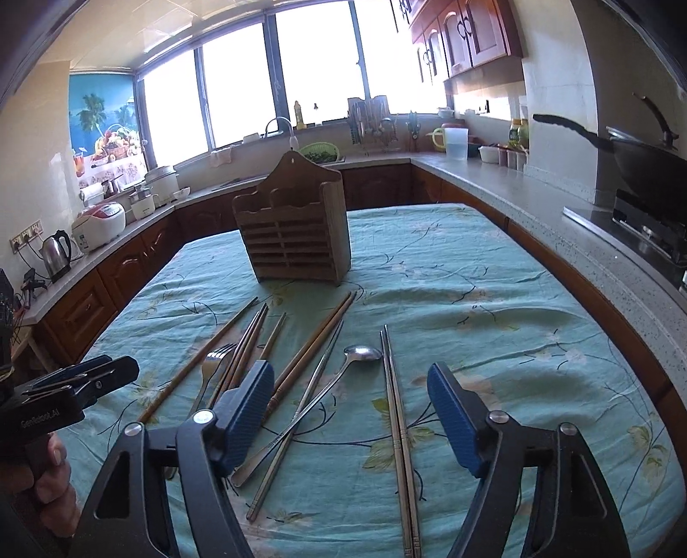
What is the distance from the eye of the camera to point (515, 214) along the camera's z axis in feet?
1.37

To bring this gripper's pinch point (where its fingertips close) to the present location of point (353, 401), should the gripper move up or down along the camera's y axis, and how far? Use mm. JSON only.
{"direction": "down", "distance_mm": 53}

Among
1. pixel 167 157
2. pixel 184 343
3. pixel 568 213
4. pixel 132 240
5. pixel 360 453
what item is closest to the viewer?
pixel 360 453

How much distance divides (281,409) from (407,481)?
0.12 m

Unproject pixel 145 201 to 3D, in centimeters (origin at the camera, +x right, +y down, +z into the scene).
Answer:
(-129.8, -59.5, 124.0)

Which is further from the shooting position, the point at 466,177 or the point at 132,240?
the point at 132,240

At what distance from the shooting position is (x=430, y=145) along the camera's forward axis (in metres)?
1.50

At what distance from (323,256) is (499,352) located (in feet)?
0.79

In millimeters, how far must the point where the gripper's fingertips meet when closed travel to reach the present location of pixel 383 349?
128

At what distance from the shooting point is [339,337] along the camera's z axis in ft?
0.91

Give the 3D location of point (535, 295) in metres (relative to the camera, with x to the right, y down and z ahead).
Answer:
(0.239, 0.002, 0.278)

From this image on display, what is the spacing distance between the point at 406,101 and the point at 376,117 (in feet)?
1.57

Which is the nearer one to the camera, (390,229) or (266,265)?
(266,265)

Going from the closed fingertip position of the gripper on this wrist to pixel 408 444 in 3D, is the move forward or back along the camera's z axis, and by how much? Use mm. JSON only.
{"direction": "forward", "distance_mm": 38}

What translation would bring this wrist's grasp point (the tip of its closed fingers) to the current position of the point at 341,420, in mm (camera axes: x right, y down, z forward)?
(-7, 64, 64)

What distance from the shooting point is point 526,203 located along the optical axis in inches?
16.93

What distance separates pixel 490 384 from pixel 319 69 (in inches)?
86.79

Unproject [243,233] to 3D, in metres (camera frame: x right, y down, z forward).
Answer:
(-0.154, -0.089, 0.358)

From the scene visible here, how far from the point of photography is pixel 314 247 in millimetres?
340

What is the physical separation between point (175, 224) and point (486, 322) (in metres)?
1.70

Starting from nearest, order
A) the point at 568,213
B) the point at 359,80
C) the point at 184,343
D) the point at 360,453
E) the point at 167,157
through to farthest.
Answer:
the point at 360,453, the point at 184,343, the point at 568,213, the point at 359,80, the point at 167,157

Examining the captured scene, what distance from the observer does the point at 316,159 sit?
1435 millimetres

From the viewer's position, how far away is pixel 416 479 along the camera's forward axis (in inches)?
5.61

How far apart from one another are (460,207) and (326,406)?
0.55m

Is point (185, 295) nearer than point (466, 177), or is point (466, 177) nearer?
point (185, 295)

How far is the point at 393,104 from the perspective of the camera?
5.274ft

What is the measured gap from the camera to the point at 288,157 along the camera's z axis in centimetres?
34.1
